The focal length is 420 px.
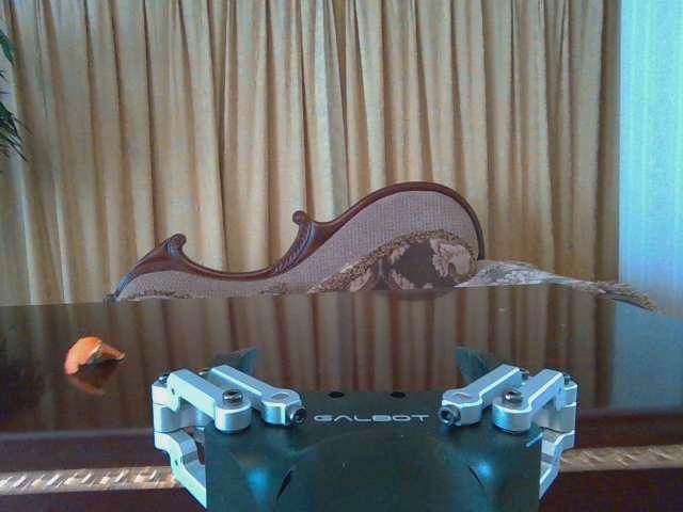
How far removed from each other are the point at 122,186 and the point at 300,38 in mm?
1301

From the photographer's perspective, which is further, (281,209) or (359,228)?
(281,209)

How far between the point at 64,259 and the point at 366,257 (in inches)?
70.86

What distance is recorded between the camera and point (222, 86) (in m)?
2.325

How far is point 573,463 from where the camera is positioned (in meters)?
0.270

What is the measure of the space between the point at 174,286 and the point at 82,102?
4.413 ft

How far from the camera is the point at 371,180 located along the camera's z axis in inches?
94.19

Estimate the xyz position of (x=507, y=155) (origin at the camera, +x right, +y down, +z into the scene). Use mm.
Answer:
(980, -595, 2399)

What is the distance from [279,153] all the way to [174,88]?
2.241 ft

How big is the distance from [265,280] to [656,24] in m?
1.966

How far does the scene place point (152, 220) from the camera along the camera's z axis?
2.375 meters

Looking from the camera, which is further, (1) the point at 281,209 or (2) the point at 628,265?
(1) the point at 281,209

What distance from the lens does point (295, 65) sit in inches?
90.76

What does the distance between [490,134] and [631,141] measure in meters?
0.695

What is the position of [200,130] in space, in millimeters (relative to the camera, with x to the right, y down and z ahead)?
(-771, -718, 2337)

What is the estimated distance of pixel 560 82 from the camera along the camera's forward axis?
237.8 cm

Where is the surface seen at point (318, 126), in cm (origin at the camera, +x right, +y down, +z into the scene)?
(-10.5, -73.6, 232.6)

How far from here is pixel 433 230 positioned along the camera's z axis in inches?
64.46

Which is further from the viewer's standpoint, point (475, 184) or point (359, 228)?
point (475, 184)

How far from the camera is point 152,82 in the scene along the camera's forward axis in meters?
2.321

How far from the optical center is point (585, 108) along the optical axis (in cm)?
237.9
